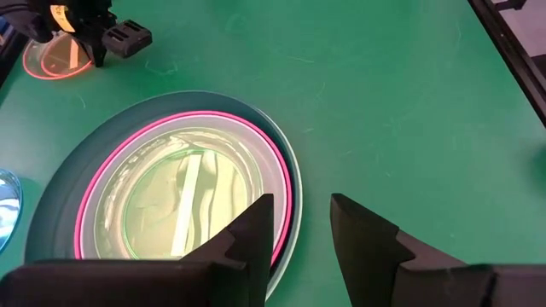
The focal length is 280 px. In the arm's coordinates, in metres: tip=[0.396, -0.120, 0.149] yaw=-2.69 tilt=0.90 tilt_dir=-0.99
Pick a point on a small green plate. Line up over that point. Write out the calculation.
Small green plate: at (183, 200)
Going straight down, the gripper lands at: (316, 265)
Error right in the image ≈ -0.122 m
Error up in the image ≈ 0.060 m
Image right, in the arm's axes = (cos(yaw), sin(yaw)) = (cos(-2.69), sin(-2.69)) = (-0.900, -0.436)
Image up, in the arm's axes = (-sin(yaw), cos(yaw)) = (0.436, -0.900)
Move = error right × image right + error up × image up = -0.122 × (-0.900, -0.436) + 0.060 × (0.436, -0.900) = (0.136, -0.001) m
Goal = tip + move = (0.396, -0.120) + (0.136, -0.001) = (0.532, -0.121) m
Distance to move = √(0.136² + (-0.001)²) = 0.136 m
Lined up before the move (within 0.02 m)? 0.136 ≥ 0.02, so no
